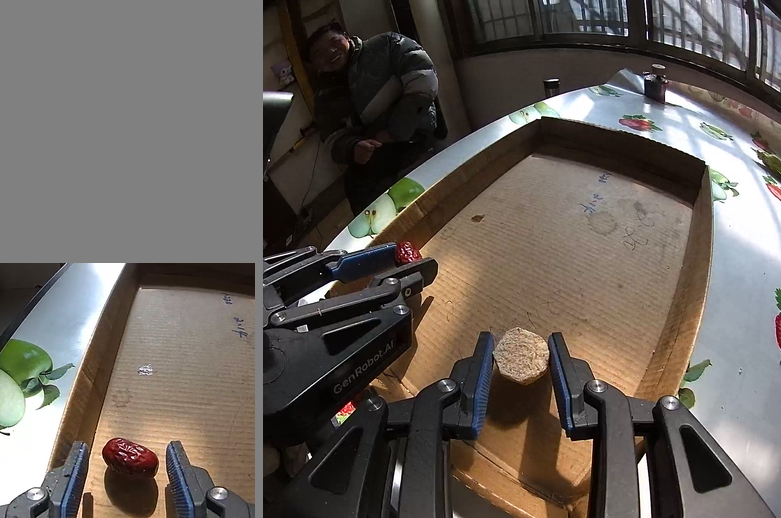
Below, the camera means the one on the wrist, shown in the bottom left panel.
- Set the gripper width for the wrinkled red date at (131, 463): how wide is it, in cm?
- about 1.7 cm
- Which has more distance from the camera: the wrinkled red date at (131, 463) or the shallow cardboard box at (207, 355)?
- the shallow cardboard box
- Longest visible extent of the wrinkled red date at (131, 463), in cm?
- about 3.0 cm
